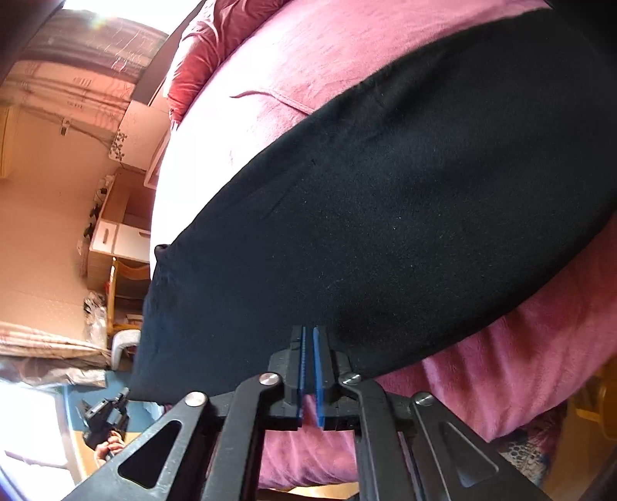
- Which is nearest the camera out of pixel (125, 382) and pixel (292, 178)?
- Pixel (292, 178)
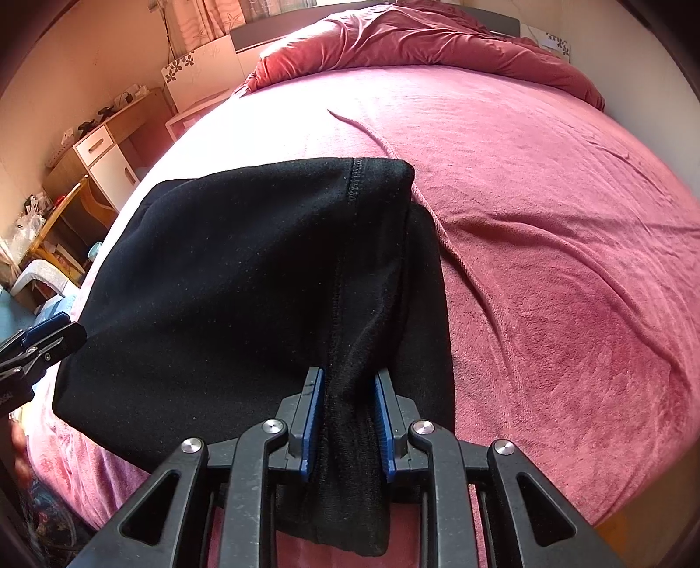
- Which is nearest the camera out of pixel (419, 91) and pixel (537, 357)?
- Pixel (537, 357)
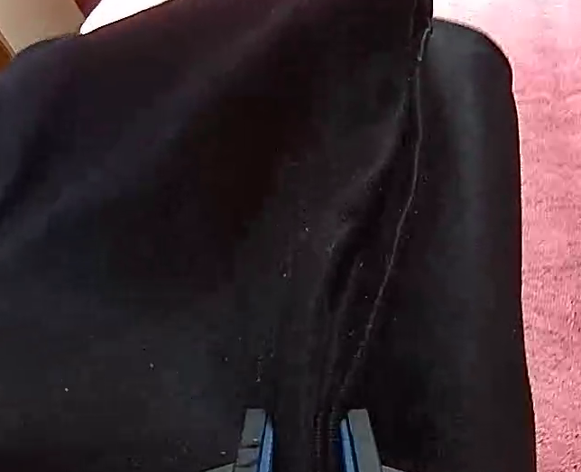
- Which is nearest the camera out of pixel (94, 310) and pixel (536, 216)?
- Pixel (94, 310)
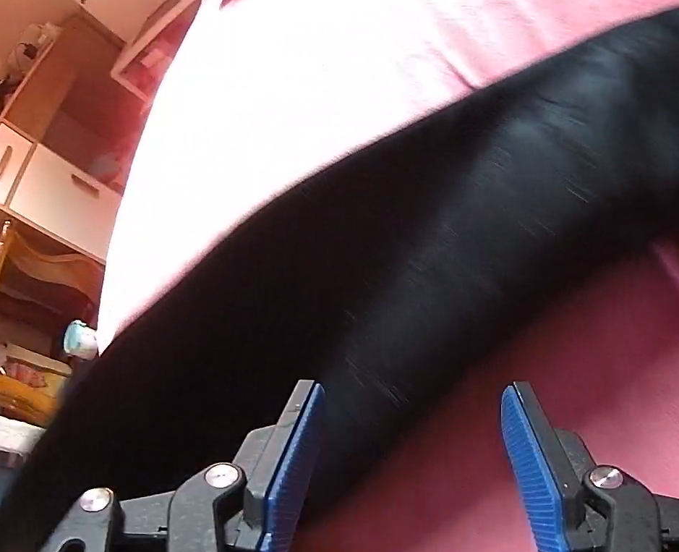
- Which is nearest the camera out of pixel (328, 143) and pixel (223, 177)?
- Pixel (328, 143)
